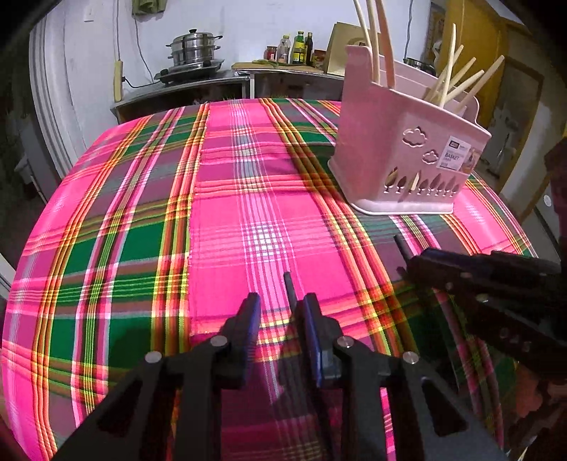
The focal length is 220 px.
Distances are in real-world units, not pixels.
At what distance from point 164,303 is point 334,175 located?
196 mm

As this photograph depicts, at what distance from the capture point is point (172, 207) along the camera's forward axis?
17.5 centimetres

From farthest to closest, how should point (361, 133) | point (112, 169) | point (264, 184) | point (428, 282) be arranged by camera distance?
point (112, 169), point (264, 184), point (361, 133), point (428, 282)

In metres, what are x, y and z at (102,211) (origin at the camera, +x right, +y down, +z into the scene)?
(-0.186, -0.034, 0.170)

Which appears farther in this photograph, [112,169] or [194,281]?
[112,169]

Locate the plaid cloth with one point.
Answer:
[142, 213]

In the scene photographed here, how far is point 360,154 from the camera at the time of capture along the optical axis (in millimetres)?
164

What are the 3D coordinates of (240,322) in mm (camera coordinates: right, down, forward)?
(-18, 36, 94)

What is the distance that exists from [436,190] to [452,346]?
0.486 ft

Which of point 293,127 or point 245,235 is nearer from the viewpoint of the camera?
point 245,235

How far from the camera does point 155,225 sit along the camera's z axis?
0.529 feet

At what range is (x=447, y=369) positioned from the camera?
96 millimetres

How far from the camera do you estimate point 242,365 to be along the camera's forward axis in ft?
0.233

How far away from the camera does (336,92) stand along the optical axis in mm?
1157

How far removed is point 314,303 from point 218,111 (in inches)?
15.56

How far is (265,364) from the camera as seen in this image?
104 mm

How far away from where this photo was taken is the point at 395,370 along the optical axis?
0.063 meters

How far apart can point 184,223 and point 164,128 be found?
26.2cm
